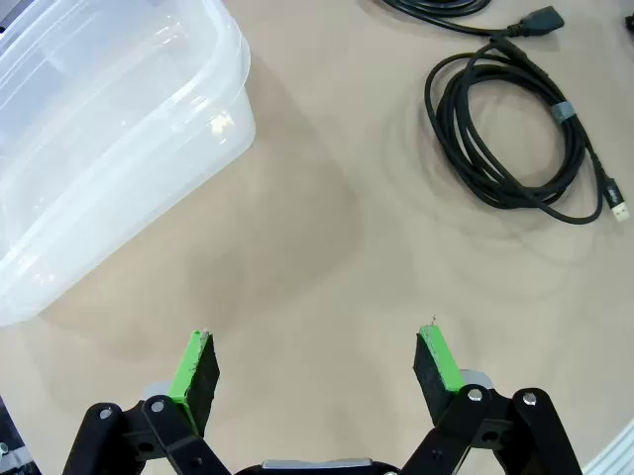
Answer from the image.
Input: More than 0.1 metres between the camera and the tan table at column 327, row 248? True or false?
Output: true
Input: If I drew a straight line from the surface at column 303, row 440 to the tan table at column 327, row 248, how long would it be? Use metres. Just the number.
Output: 0.139
Input: Checking: how far is the surface at column 378, row 71 from my camera right now? Use metres. Just the number.
Output: 0.253
Input: How far back from the lens is the surface at column 350, row 295? Use metres. Just the number.
Output: 0.239
Input: the depth at the surface at column 384, row 166? Use metres. Just the number.
Output: 0.245
Input: How far away does the surface at column 552, row 310 sit from the point where this was shot? Use metres. Just the number.
Output: 0.221
